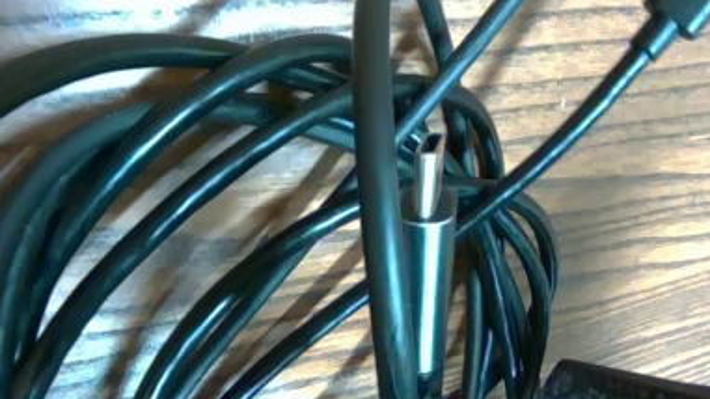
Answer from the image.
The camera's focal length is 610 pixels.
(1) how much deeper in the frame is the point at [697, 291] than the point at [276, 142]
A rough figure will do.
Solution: 10 centimetres.
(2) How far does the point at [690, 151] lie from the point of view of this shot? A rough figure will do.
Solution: 19 centimetres.
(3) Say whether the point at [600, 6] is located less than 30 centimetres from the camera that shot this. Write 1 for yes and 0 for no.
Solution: 1
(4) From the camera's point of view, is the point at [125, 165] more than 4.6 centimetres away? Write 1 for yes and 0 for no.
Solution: 1
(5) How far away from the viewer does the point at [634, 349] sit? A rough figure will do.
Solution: 20 centimetres.
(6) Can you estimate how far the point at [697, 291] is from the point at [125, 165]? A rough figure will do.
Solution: 20 centimetres.
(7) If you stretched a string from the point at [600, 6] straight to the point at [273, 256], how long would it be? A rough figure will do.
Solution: 10 centimetres.
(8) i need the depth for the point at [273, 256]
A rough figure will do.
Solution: 12 centimetres.
